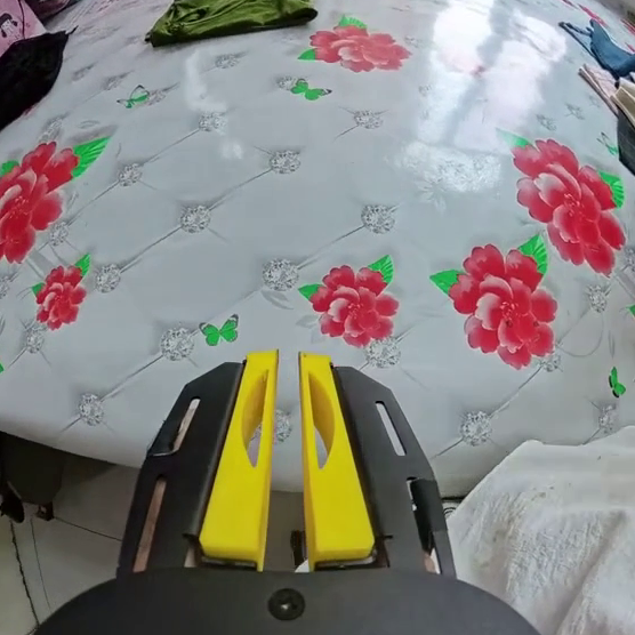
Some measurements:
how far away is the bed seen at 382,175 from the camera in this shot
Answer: Depth: 32.9 cm.
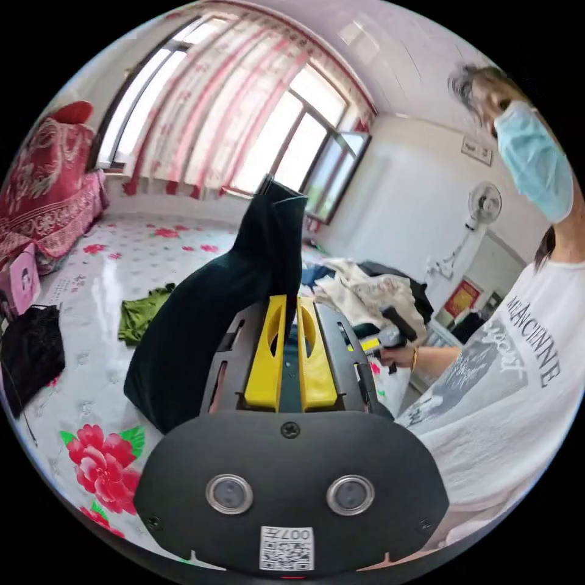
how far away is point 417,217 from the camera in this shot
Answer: Depth: 157.1 cm.
